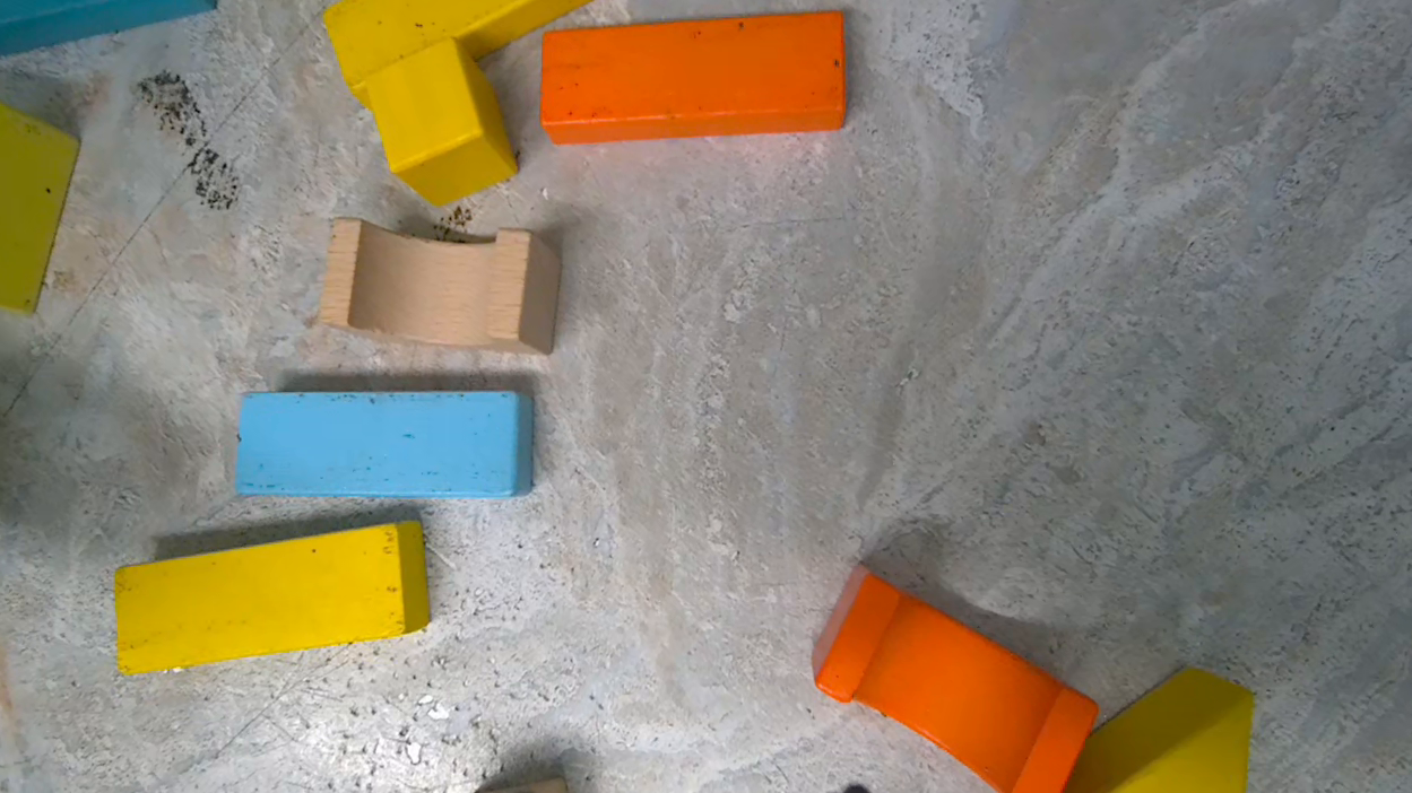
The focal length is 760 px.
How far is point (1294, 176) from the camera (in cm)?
21.5
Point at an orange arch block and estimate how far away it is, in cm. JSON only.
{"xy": [903, 661], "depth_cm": 19.8}
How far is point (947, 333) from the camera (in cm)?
22.0
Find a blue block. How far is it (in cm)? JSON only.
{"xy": [406, 444], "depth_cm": 22.1}
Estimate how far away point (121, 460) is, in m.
0.245
